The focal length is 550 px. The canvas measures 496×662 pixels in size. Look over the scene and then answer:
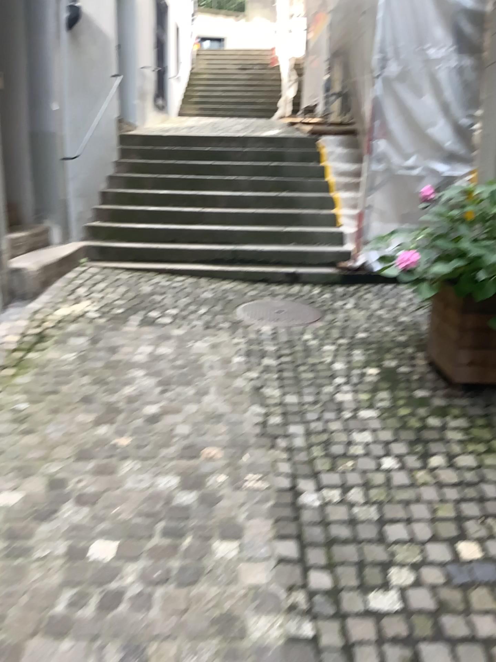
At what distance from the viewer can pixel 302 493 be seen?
229cm

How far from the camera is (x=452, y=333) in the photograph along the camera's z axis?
3.12 m

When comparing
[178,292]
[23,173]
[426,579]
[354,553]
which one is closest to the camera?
[426,579]

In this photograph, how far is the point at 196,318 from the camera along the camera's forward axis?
411cm

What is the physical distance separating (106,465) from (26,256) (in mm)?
2301

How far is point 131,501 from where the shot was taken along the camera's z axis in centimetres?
218

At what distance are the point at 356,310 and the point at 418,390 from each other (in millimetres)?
1377

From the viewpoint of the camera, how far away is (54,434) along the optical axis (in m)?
2.63

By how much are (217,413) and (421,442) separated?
1.01 metres

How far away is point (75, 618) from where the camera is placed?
166 centimetres

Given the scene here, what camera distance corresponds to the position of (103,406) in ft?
9.48

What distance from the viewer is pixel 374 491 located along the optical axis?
7.41 feet

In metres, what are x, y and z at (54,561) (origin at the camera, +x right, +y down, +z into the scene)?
(-0.66, 0.81, 1.88)

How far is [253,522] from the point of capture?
2.09 meters

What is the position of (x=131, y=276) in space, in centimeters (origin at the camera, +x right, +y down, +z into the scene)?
(-101, -41, 484)

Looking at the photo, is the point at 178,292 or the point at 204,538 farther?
the point at 178,292

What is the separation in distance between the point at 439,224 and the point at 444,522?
1.44m

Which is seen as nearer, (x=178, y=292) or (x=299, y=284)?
(x=178, y=292)

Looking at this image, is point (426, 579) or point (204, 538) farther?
point (204, 538)

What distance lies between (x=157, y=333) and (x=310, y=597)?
2.32 metres

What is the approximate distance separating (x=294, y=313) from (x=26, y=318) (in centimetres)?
197

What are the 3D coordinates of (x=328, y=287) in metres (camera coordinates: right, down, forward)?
(0.72, -0.32, 4.89)

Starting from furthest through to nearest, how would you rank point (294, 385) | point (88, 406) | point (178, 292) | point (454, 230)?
1. point (178, 292)
2. point (294, 385)
3. point (88, 406)
4. point (454, 230)
